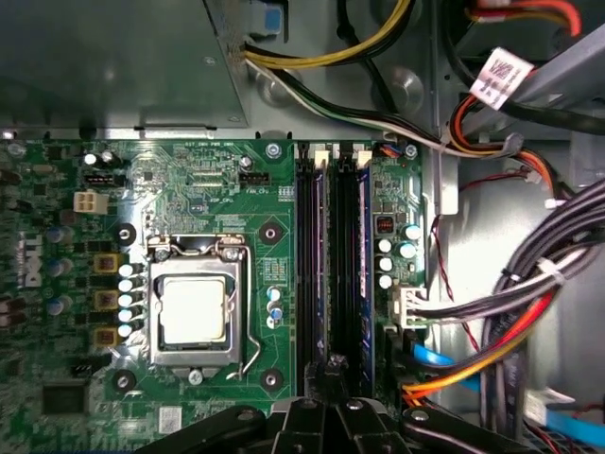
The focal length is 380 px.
(1) Give me the range from the camera to point <379, 339>. Measure in centimeters. Answer in JSON.
Solution: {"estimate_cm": 19.1}
(2) I'm trying to figure out if point <236, 97> or point <434, 156> is closer to the camera. Which? Answer in JSON.
Solution: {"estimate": "point <236, 97>"}
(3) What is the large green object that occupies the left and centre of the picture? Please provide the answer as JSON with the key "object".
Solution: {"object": "motherboard"}
(4) Give me the range from the camera to point <229, 199>. Measure in centimeters. Answer in JSON.
Solution: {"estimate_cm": 19.5}
(5) Which of these two is further from the camera: point <520, 389>, the motherboard @ <189, 189>? Answer in JSON.
Solution: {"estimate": "motherboard @ <189, 189>"}
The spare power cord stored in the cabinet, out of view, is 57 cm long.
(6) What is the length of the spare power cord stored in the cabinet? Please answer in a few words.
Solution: 57 cm
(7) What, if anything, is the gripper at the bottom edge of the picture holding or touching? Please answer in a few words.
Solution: Unclear; its tips are near the memory slots.
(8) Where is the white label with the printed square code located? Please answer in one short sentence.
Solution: The label is attached to a cable in the upper right of the picture.
